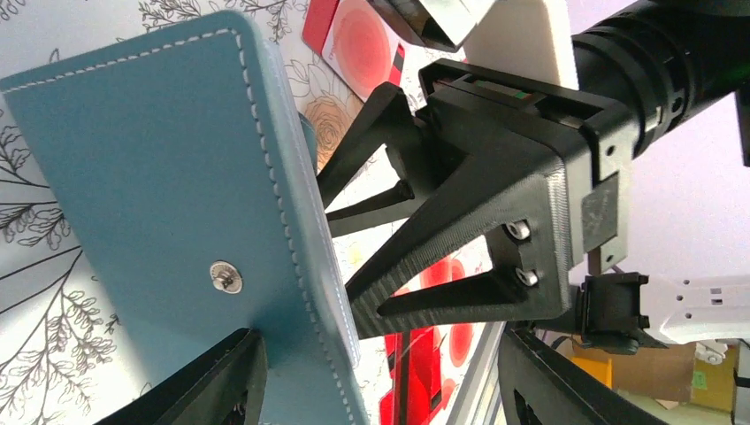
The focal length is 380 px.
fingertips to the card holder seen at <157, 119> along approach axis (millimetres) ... 8
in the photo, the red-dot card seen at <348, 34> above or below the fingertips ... above
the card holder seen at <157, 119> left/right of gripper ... left
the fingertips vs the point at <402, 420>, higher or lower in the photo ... higher
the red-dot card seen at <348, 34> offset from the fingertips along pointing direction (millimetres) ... 155
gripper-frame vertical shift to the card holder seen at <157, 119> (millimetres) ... 55 up
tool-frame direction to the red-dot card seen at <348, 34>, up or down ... up
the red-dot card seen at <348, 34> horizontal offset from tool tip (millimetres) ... 19 to the left
